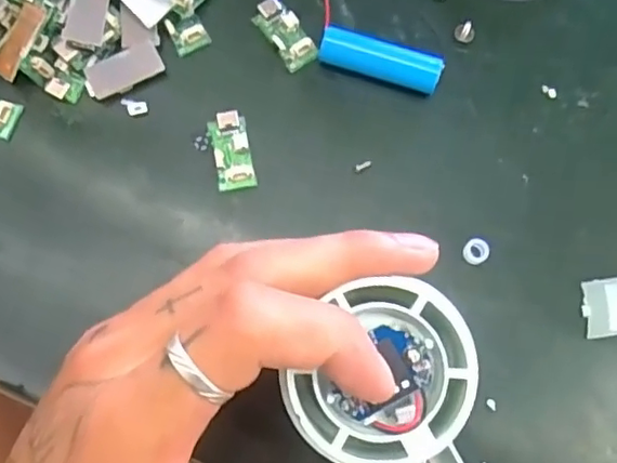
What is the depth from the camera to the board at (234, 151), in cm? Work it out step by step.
Edges: (222, 112), (237, 189)
Actual span across the line of sight ≈ 3.1 cm
Span in the image = √((237 − 222)² + (189 − 112)²) = 78 px
Focal length ≈ 640 px
Depth = focal length × actual span ÷ span in the image = 640 × 3.1 ÷ 78 = 25.4 cm
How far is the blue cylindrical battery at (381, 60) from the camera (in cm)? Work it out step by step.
Edges: (321, 41), (440, 77)
Actual span across the line of sight ≈ 5.0 cm
Span in the image = √((440 − 321)² + (77 − 41)²) = 124 px
Depth = focal length × actual span ÷ span in the image = 640 × 5.0 ÷ 124 = 25.8 cm
